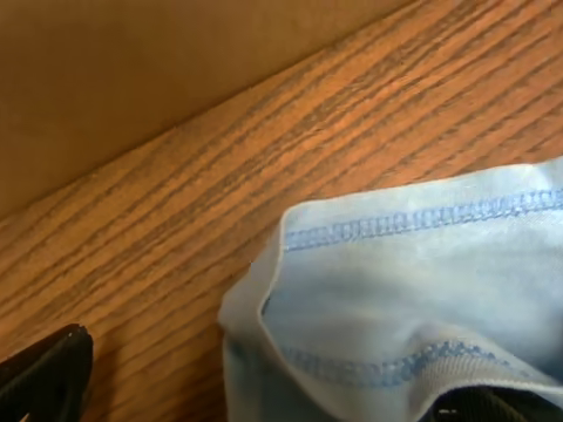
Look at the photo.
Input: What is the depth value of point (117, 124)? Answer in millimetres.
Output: Its depth is about 128 mm.
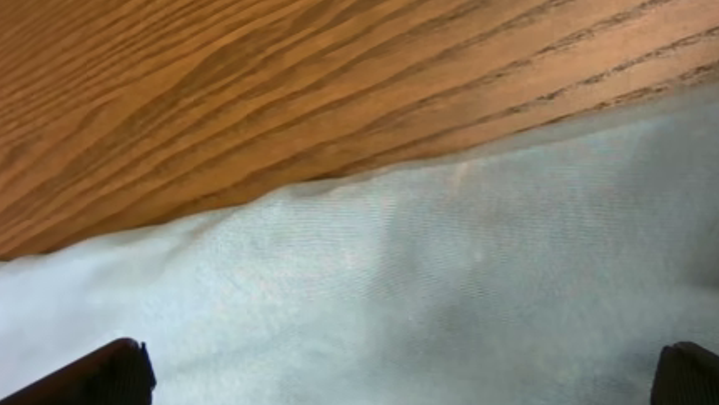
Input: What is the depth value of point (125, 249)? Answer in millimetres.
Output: Its depth is about 237 mm.
